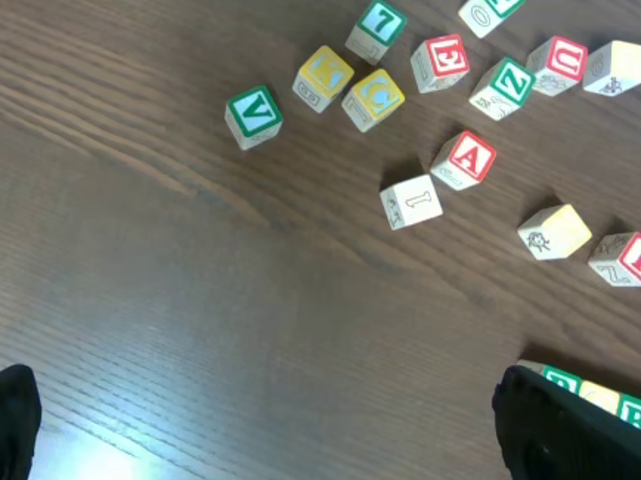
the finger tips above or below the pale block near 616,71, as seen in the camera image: below
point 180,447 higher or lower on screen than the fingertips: lower
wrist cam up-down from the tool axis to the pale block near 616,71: 17 mm up
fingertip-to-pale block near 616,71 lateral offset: 276 mm to the right
